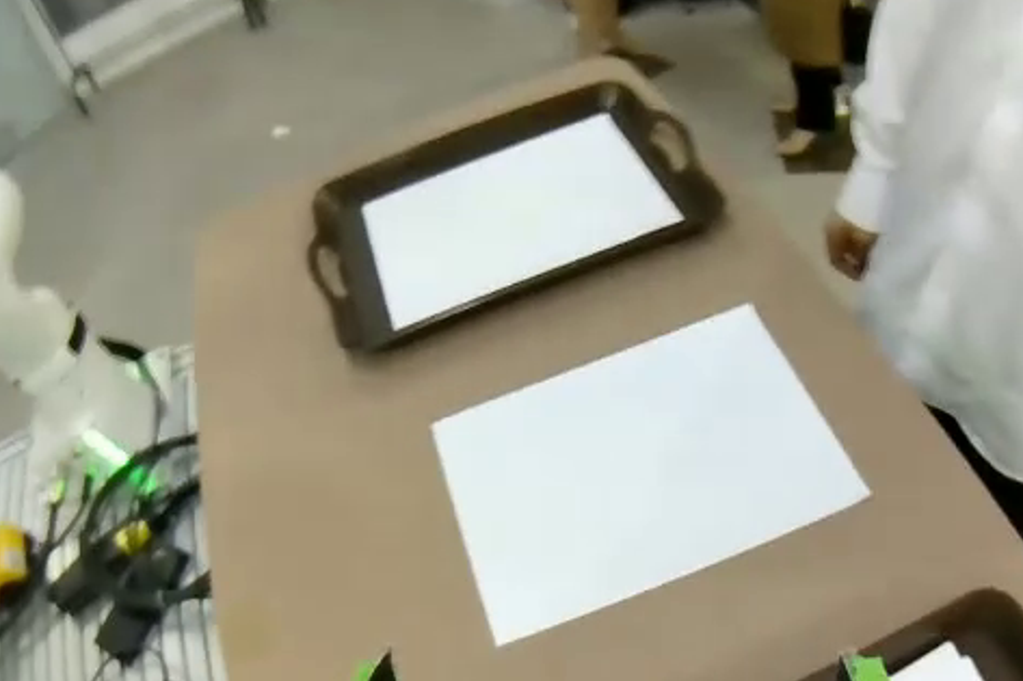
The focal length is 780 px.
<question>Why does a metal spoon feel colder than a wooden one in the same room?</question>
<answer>Metal conducts heat away from your hand faster than wood does.</answer>
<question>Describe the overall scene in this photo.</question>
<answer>A brown table stands in a room with a grey floor, holding flat white sheets and dark trays with white sheets in them. A person in a white top stands at the right, and more people's legs can be seen in the background. On the left is a white machine that looks like a robot arm, with cables and a green light near its base.</answer>
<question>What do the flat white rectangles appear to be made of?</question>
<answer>They seem to be made of paper.</answer>
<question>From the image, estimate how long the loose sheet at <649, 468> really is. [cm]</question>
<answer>It measures roughly 29.8 centimetres.</answer>
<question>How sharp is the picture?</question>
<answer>Somewhat blurry</answer>
